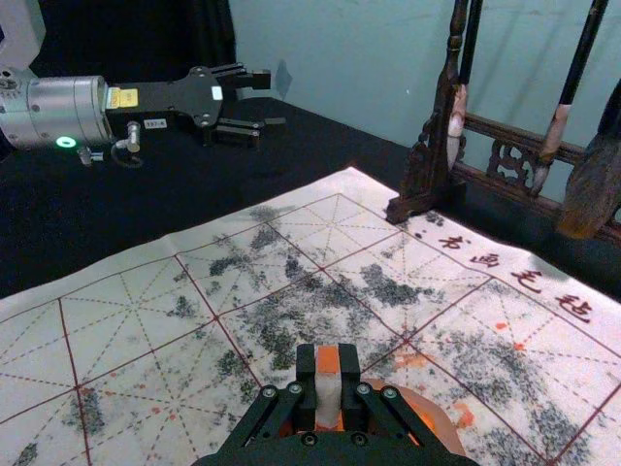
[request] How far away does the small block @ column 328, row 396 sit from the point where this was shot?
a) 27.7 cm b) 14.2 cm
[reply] b
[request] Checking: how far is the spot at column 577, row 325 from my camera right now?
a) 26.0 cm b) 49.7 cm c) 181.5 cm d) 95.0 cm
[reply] a
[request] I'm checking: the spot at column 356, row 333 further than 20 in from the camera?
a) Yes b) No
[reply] b
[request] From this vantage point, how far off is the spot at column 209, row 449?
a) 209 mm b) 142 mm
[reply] a
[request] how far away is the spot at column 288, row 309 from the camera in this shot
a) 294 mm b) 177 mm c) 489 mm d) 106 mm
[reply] a
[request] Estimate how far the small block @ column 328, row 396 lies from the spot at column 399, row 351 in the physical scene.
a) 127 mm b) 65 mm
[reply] a
